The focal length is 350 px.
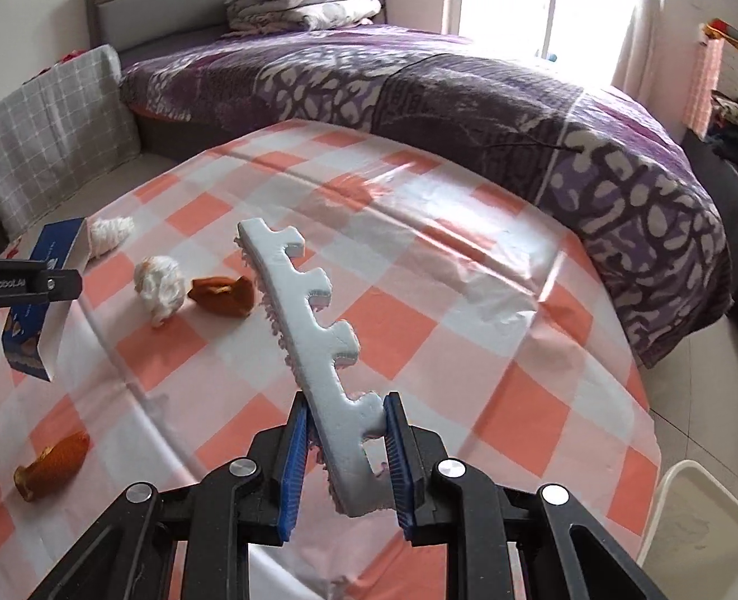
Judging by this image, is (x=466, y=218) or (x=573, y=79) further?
(x=573, y=79)

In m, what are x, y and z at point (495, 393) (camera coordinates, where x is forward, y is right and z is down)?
(0.194, 0.077, 0.056)

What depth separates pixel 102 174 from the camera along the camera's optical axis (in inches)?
38.15

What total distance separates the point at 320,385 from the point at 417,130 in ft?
1.400

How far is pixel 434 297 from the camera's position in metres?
0.244

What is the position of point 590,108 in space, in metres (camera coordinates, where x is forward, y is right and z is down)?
(0.447, 0.396, -0.344)

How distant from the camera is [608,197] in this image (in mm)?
327

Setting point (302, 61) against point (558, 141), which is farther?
point (302, 61)

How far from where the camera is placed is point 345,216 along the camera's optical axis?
29.8 centimetres

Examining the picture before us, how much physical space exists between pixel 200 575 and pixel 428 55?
678 millimetres

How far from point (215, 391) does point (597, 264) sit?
438 mm

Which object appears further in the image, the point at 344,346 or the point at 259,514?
the point at 344,346

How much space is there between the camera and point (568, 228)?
365mm

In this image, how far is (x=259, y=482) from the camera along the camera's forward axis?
0.071 m

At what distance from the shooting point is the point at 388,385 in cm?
20.0

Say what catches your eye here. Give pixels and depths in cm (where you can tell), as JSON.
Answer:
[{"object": "white notched foam strip", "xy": [305, 312], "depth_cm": 12.2}, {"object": "box", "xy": [37, 326]}, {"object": "wads", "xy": [110, 231], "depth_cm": 26.6}, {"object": "peels", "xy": [53, 466]}, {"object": "purple patterned cover", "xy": [462, 94], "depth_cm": 39.2}, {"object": "white bin", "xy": [696, 536]}]

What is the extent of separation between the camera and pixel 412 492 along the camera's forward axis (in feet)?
0.230

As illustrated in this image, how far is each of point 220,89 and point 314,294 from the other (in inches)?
29.11
